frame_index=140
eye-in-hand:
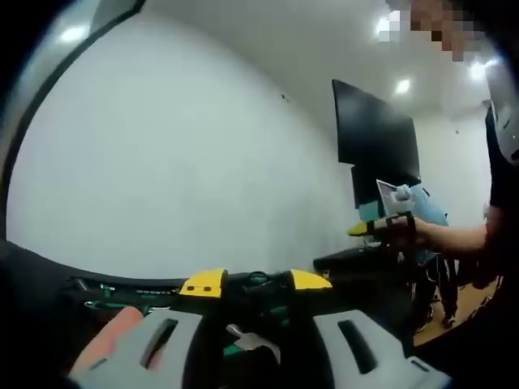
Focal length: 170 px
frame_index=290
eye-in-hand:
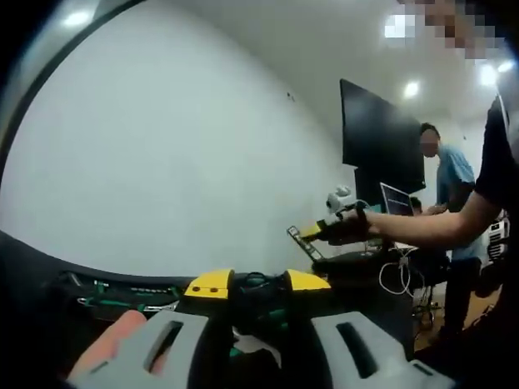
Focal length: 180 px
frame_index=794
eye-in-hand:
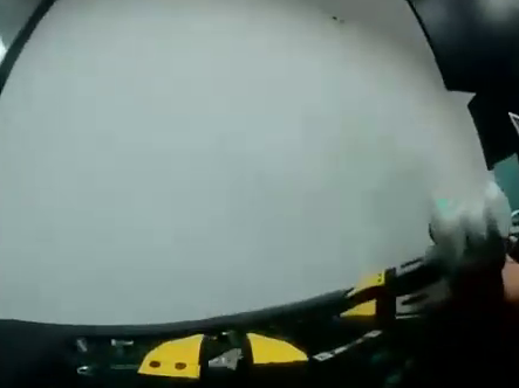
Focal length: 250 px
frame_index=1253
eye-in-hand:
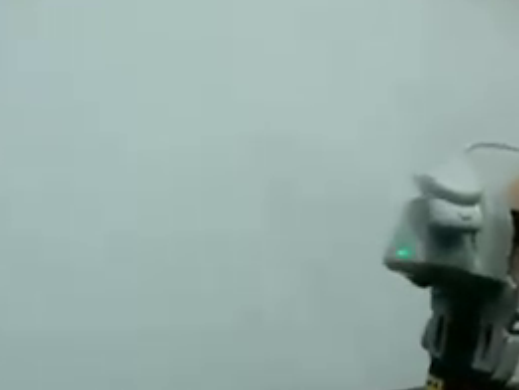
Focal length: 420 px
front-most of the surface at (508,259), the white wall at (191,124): the surface at (508,259)
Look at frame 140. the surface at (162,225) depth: 553 mm
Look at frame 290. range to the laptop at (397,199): 562 mm
